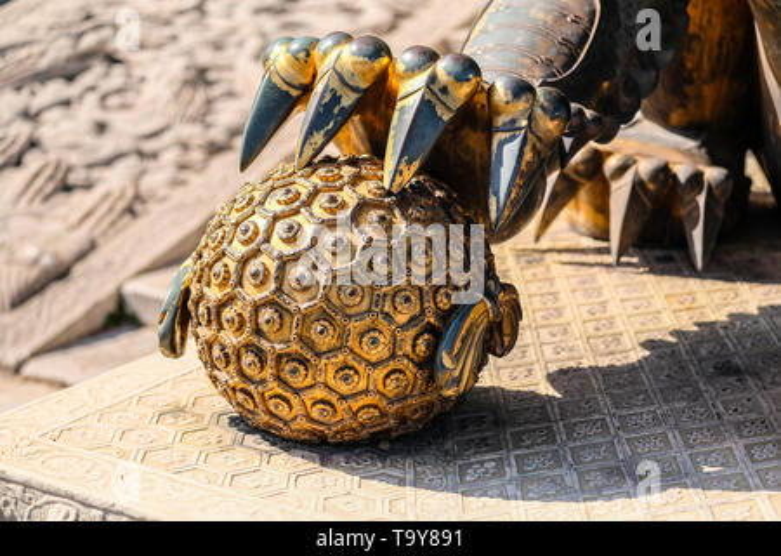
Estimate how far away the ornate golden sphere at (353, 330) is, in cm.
187.4
